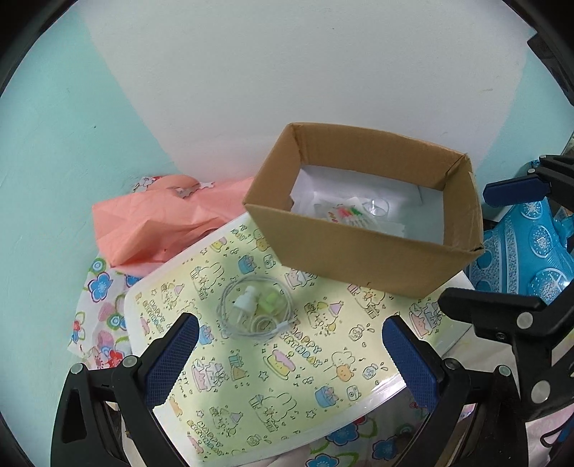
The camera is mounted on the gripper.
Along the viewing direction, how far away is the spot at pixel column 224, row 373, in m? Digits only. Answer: 0.280
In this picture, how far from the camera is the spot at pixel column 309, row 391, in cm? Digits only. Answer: 26.3
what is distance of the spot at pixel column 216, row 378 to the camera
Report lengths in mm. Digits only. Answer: 276
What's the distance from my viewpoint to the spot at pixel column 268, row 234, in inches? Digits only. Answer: 9.5
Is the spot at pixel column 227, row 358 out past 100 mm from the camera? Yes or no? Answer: yes
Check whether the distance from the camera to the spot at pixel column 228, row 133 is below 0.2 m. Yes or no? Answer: no
